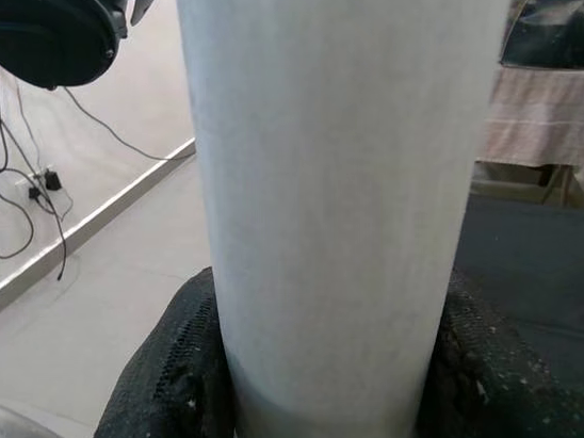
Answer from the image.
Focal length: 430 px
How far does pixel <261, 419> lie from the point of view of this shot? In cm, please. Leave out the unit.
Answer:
6.7
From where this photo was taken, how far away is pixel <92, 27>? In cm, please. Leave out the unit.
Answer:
23.2
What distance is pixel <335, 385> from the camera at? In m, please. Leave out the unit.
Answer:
0.060
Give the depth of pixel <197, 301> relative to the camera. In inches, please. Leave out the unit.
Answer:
2.8
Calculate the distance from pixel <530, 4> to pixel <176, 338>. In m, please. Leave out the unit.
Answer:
0.914
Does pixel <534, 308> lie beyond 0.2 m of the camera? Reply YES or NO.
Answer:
YES.
